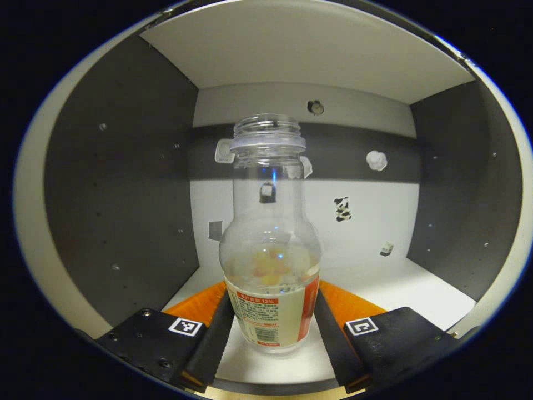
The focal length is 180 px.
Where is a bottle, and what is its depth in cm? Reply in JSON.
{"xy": [268, 249], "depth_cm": 8.8}
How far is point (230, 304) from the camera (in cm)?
11.1
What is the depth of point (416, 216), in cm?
30.5
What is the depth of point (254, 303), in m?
0.085
